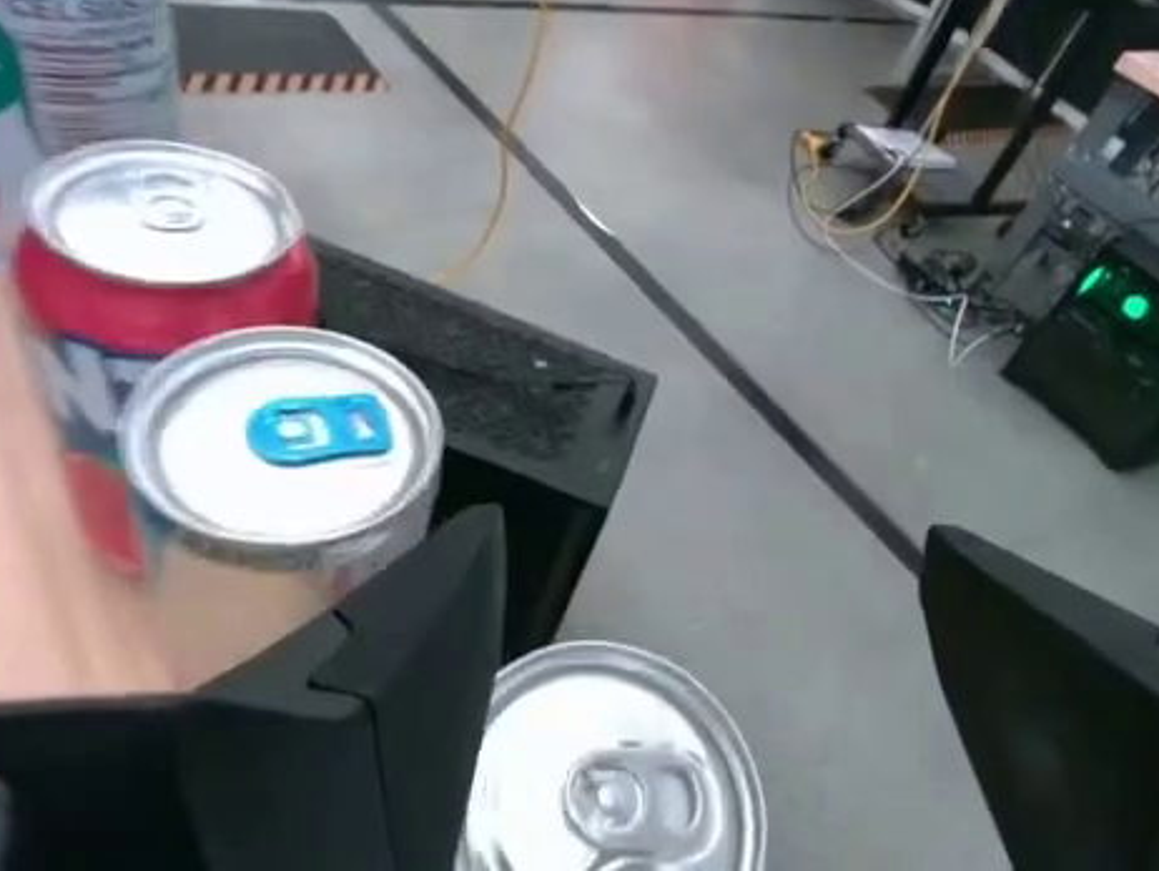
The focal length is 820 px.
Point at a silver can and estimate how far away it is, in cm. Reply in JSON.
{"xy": [282, 440], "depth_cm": 13.9}
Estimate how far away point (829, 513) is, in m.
1.764
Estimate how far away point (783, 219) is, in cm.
266.5
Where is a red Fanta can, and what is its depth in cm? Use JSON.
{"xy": [164, 254], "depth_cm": 17.4}
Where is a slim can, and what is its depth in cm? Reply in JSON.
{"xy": [41, 38], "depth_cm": 19.3}
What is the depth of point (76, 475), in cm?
21.2
